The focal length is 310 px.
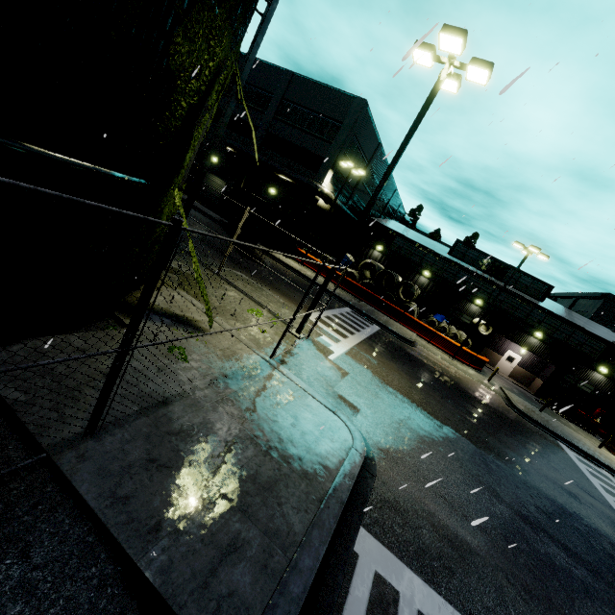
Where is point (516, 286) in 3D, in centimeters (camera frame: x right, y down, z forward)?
(2281, -225, 3356)

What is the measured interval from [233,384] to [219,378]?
1.03 feet

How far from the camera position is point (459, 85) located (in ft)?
32.9

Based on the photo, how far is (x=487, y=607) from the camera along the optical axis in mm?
4980

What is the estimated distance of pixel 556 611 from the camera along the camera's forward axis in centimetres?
569

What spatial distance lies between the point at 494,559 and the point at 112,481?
281 inches

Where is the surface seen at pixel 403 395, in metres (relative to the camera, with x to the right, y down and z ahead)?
(3.70, 3.40, 11.91)

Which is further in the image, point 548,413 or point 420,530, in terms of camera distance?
point 548,413

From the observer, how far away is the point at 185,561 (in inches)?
127

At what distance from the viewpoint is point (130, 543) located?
3129mm

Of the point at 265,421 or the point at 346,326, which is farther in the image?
the point at 346,326

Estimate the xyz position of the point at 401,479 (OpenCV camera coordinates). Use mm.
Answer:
(2107, 3878, 6914)

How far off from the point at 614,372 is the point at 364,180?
3122 cm

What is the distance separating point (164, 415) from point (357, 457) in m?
3.87

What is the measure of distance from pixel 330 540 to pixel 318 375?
17.1 feet

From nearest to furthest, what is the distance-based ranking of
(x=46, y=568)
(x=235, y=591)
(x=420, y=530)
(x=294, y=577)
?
(x=46, y=568)
(x=235, y=591)
(x=294, y=577)
(x=420, y=530)

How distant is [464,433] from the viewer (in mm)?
11539

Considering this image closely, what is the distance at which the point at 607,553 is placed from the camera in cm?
877

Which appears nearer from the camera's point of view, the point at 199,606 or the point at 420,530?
the point at 199,606

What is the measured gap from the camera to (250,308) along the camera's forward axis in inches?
435

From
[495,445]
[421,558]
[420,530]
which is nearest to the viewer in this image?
[421,558]

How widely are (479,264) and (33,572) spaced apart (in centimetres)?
3948

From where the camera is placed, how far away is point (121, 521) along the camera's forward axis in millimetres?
3262
